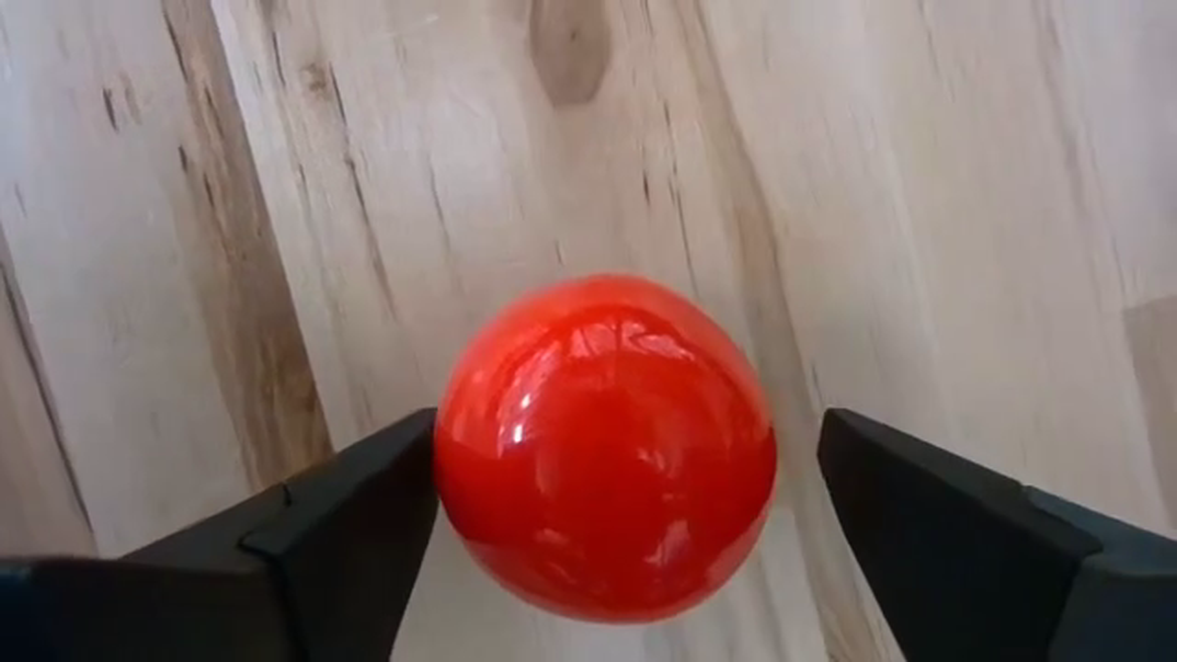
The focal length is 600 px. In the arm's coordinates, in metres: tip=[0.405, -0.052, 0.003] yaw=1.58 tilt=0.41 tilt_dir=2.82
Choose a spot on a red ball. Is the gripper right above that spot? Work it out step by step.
Red ball: at (607, 444)
Spot straight below the gripper: (647, 440)
Error right in the picture ≈ -0.012 m
Error up in the picture ≈ 0.003 m
Picture right, in the arm's axes = (cos(yaw), sin(yaw)) = (cos(1.58), sin(1.58)) = (-0.009, 1.000)
Picture up, in the arm's axes = (-sin(yaw), cos(yaw)) = (-1.000, -0.009)
Move = error right · picture right + error up · picture up = -0.012 · (-0.009, 1.000) + 0.003 · (-1.000, -0.009) = (-0.003, -0.012) m
New position = tip + move = (0.405, -0.052) + (-0.003, -0.012) = (0.402, -0.064) m
Distance to move = √((-0.003)² + (-0.012)²) = 0.012 m
Lined up (within 0.02 m)? 0.012 < 0.02, so yes
